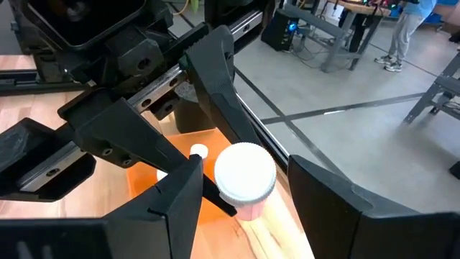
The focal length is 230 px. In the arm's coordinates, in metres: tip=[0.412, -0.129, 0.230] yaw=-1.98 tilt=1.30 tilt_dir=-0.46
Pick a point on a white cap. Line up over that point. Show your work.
White cap: at (245, 167)
Spot straight below the gripper: (251, 167)
Gap right in the picture ≈ -0.005 m
Gap up in the picture ≈ -0.010 m
Picture right, in the arm's axes = (cos(yaw), sin(yaw)) = (cos(-1.98), sin(-1.98)) = (-0.398, -0.917)
Picture up, in the arm's axes = (-sin(yaw), cos(yaw)) = (0.917, -0.398)
Move = gap right × picture right + gap up × picture up = -0.005 × (-0.398, -0.917) + (-0.010) × (0.917, -0.398) = (-0.007, 0.009) m
Goal = tip + move = (0.412, -0.129) + (-0.007, 0.009) = (0.405, -0.120) m
Length of the move = √((-0.007)² + 0.009²) = 0.011 m
Lined up before moving (within 0.02 m)? 0.011 < 0.02, so yes
